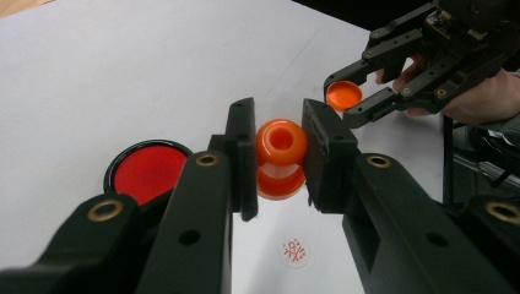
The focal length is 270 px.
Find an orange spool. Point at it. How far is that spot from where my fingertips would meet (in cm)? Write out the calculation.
Where the fingertips would meet: pixel (271, 135), depth ≈ 10.8 cm
Orange spool: pixel (280, 136), depth ≈ 10.3 cm
Ahead = object depth - fingertip depth = 10.3 - 10.8 = -0.5 cm
Right of the fingertips ≈ 0.3 cm
Down from the fingertips ≈ 0.1 cm
Distance = √(ahead² + right² + down²) = √((-0.5)² + 0.3² + 0.1²) = 0.6 cm
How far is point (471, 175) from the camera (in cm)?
139.3
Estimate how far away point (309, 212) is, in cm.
21.5
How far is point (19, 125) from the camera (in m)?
0.214
